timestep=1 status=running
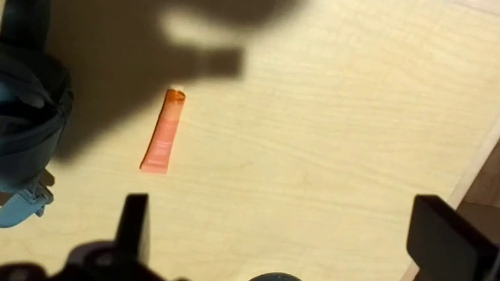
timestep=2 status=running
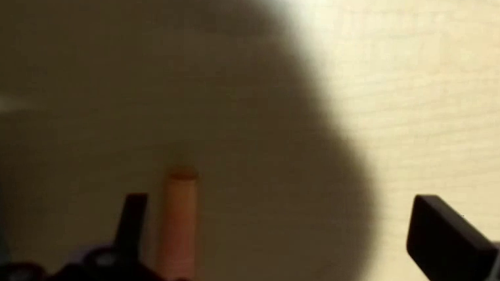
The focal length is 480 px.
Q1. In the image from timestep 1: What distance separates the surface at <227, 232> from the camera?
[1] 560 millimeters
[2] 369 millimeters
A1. [1] 560 millimeters

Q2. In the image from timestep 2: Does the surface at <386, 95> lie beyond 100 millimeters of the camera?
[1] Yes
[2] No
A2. [1] Yes

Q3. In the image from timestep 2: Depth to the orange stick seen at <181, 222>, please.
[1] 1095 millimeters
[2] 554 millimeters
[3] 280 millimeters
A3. [3] 280 millimeters

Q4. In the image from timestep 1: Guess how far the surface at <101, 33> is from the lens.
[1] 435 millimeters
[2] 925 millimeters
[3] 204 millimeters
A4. [1] 435 millimeters

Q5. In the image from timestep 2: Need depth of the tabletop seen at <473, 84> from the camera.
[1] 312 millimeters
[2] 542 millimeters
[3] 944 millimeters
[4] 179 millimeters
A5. [1] 312 millimeters

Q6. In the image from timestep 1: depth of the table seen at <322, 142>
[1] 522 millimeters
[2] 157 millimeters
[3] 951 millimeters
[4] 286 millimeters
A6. [1] 522 millimeters

